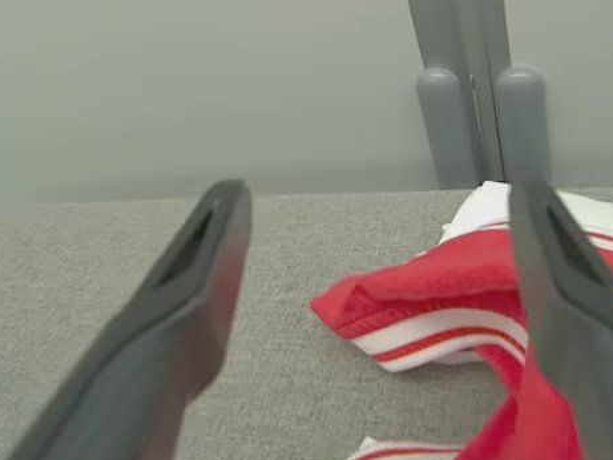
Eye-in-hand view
<question>Is the spot at x=281, y=64 less than 40 in away from where the picture was taken?</question>
<answer>yes</answer>
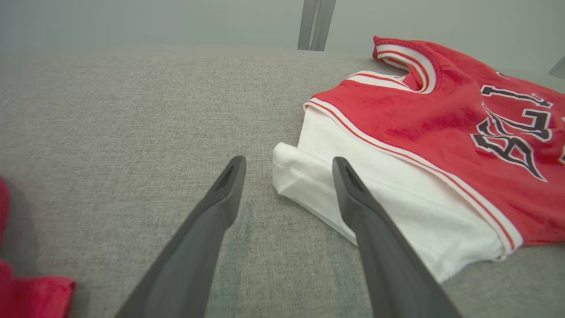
<question>Is the spot at x=477, y=295 less than 8 in away from where the picture was taken?</question>
<answer>yes</answer>
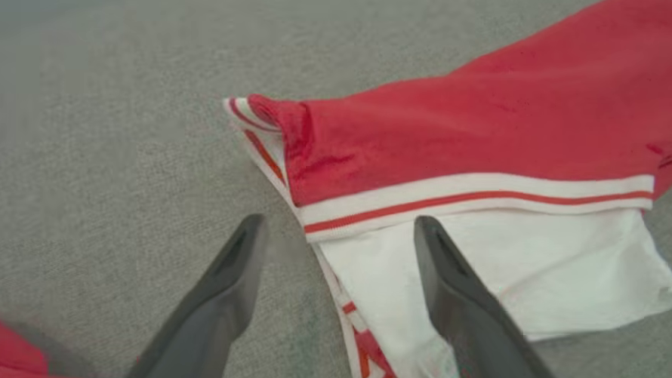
<question>Is the spot at x=61, y=371 less than 3 in away from where the picture was taken?</question>
<answer>no</answer>
